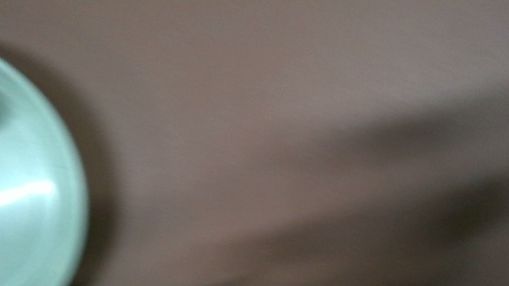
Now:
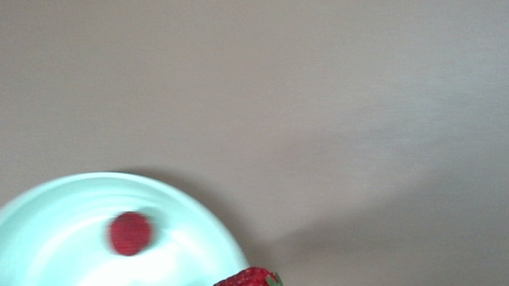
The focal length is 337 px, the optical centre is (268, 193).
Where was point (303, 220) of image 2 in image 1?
[158, 135]
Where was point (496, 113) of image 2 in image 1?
[385, 64]
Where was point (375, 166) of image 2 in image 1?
[247, 93]
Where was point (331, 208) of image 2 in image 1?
[191, 128]
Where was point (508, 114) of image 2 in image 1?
[396, 68]
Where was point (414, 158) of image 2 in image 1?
[290, 93]
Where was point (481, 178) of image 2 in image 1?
[355, 130]
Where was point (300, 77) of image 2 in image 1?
out of view
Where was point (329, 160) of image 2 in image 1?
[199, 76]
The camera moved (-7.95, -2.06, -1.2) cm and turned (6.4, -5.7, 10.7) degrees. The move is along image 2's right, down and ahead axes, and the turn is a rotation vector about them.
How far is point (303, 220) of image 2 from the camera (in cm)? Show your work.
Match in image 1: (158, 135)
Lens distortion: small
Without the rotation = (158, 135) rotated by (-6.4, 5.7, -10.7) degrees = (190, 192)
Shift in x = 190 - 303 = -113 px
Pixels from centre = 190 - 268 = -78 px
Depth = (focal length * move right - pixels from centre * move ahead) / shift = (337 * (-7.95) - (-78) * (-1.2)) / (-113) = (-2679.15 - 93.6) / (-113) = -2772.75 / (-113) = 24.5 cm
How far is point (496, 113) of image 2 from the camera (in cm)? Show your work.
Match in image 1: (385, 64)
Lens distortion: small
Without the rotation = (385, 64) rotated by (-6.4, 5.7, -10.7) degrees = (395, 79)
Shift in x = 395 - 496 = -101 px
Pixels from centre = 395 - 268 = 127 px
Depth = (focal length * move right - pixels from centre * move ahead) / shift = (337 * (-7.95) - 127 * (-1.2)) / (-101) = (-2679.15 - (-152.4)) / (-101) = -2526.75 / (-101) = 25.0 cm
